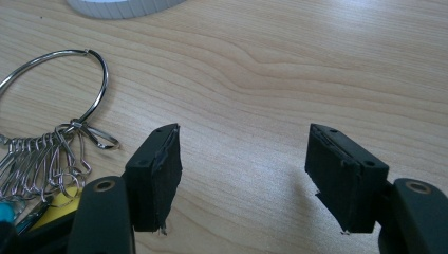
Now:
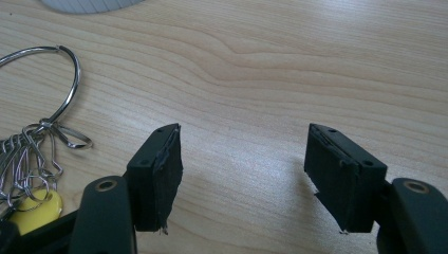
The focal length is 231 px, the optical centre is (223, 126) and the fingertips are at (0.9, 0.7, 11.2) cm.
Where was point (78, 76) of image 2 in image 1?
[106, 79]
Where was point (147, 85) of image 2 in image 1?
[172, 90]
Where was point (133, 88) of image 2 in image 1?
[159, 93]
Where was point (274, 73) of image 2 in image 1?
[295, 83]
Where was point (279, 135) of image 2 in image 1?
[301, 144]
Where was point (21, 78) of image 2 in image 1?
[51, 79]
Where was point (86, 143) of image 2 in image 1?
[113, 144]
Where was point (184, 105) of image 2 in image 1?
[208, 111]
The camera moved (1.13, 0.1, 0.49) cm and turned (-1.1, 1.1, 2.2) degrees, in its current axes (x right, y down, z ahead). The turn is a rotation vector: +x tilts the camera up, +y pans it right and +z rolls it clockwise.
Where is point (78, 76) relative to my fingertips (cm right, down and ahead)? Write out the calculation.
Match in image 1: (106, 79)
Lens distortion: small
With the camera's turn undone = (106, 79) rotated by (1.1, -1.1, -2.2) degrees = (98, 79)
Disparity in x = 98 - 78 = 20 px
Pixels from centre = 98 - 223 = -125 px
Depth = (focal length · move right - pixels from centre · move ahead) / disparity = (231 · 1.13 - (-125) · 0.49) / 20 = (261.03 - (-61.25)) / 20 = 322.28 / 20 = 16.1 cm
Right of the camera = (x - centre x) · depth / focal length = (78 - 223) · 16.1 / 231 = -10.1 cm
Down from the camera = (y - centre y) · depth / focal length = (76 - 126) · 16.1 / 231 = -3.5 cm
From the fingertips = (right, down, depth) - fingertips = (-10.1, -3.5, 16.1) - (0.9, 0.7, 11.2) = (-11.0, -4.2, 4.9) cm
Between the fingers? no
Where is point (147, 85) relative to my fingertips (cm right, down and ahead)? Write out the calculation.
Match in image 1: (172, 90)
Lens distortion: small
With the camera's turn undone = (172, 90) rotated by (1.1, -1.1, -2.2) degrees = (166, 87)
Disparity in x = 166 - 147 = 19 px
Pixels from centre = 166 - 223 = -57 px
Depth = (focal length · move right - pixels from centre · move ahead) / disparity = (231 · 1.13 - (-57) · 0.49) / 19 = (261.03 - (-27.93)) / 19 = 288.96 / 19 = 15.2 cm
Right of the camera = (x - centre x) · depth / focal length = (147 - 223) · 15.2 / 231 = -5.0 cm
Down from the camera = (y - centre y) · depth / focal length = (85 - 126) · 15.2 / 231 = -2.7 cm
From the fingertips = (right, down, depth) - fingertips = (-5.0, -2.7, 15.2) - (0.9, 0.7, 11.2) = (-5.9, -3.4, 4.0) cm
Between the fingers? no
